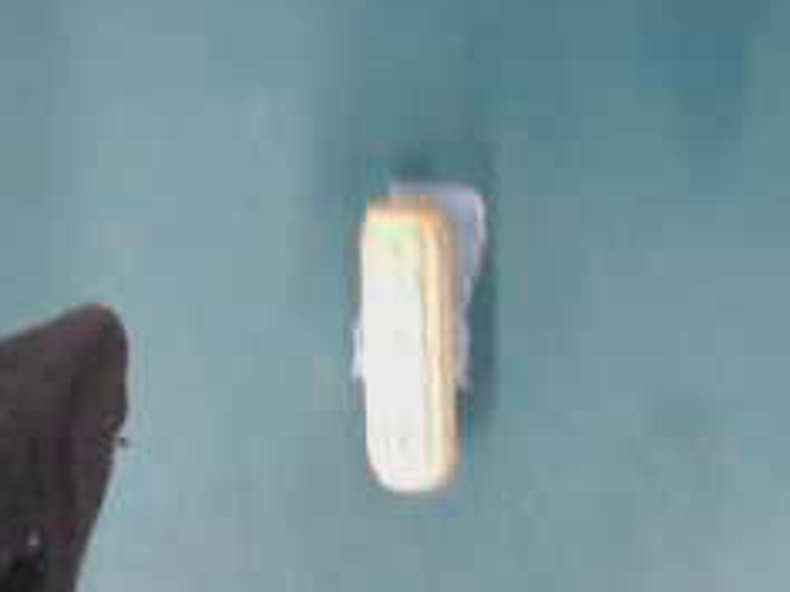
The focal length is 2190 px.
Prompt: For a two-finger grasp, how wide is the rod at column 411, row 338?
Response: 1.0cm

